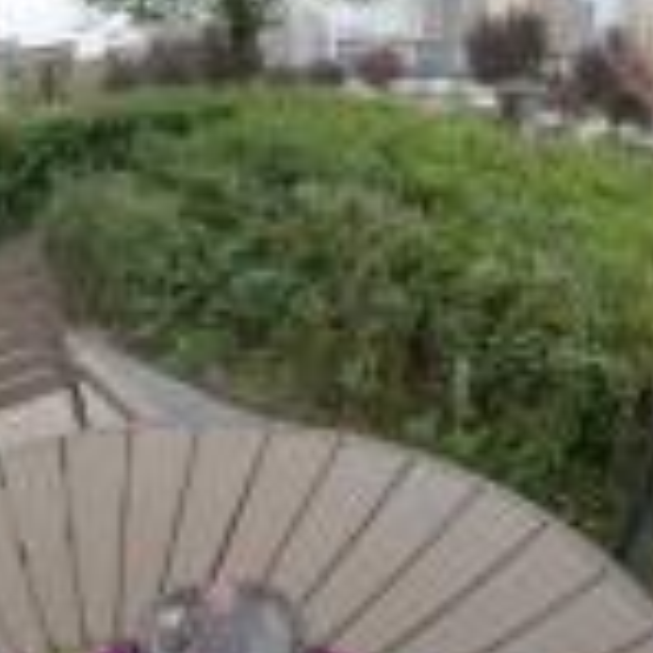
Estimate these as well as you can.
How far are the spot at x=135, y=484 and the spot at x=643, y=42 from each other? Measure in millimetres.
In the real scene, the spot at x=135, y=484 and the spot at x=643, y=42 are separated by 5519 millimetres, point to point.
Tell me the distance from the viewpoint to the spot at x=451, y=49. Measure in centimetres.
The spot at x=451, y=49 appears at a camera distance of 556.1 centimetres.
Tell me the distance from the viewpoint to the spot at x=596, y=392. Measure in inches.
The distance between the lens and the spot at x=596, y=392 is 57.5 inches.
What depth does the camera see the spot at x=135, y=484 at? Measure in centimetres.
The range from the camera to the spot at x=135, y=484 is 49.6 centimetres.
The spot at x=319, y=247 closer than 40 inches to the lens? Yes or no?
No.
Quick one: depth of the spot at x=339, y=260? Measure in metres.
The range from the camera to the spot at x=339, y=260 is 2.105 metres.
